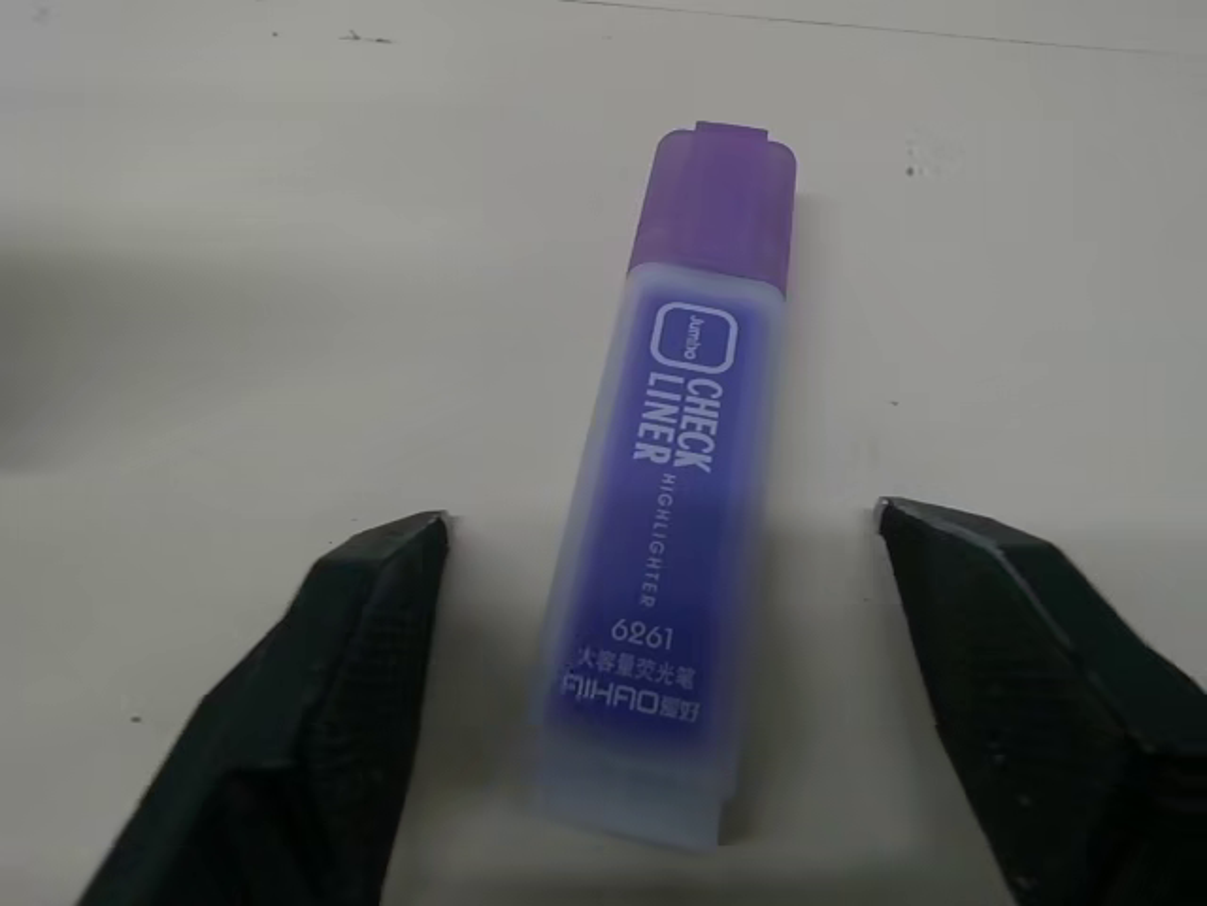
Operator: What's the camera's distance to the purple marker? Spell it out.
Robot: Nine centimetres
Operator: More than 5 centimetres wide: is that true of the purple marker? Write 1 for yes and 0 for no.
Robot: 0
